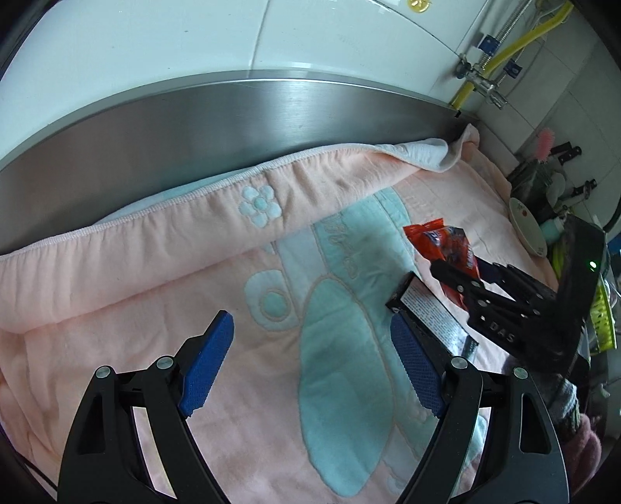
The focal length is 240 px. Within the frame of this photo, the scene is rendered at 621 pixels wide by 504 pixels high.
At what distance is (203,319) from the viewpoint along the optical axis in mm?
162

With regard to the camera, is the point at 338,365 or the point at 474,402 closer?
the point at 474,402

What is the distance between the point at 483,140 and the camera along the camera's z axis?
0.492 meters

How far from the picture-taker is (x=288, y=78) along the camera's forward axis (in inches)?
6.75

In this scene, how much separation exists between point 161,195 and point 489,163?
26.87 inches

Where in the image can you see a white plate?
(526,229)

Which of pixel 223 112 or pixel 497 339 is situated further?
pixel 223 112

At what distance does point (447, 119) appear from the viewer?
378 millimetres

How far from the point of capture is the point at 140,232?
15.8 centimetres

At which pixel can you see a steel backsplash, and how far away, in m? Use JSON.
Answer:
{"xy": [233, 116], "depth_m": 0.174}

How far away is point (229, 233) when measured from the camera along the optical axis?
7.44 inches

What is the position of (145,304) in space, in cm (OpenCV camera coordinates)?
(-13.0, 4.1, 14.9)

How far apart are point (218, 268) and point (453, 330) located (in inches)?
9.20

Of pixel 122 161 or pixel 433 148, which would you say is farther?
pixel 433 148

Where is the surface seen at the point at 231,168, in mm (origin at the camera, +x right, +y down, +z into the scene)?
(-81, -82, 220)

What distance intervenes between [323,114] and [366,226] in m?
0.134

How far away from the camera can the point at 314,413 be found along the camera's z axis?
0.152 m

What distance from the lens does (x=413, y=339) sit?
3.54 inches

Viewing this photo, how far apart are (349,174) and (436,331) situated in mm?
199
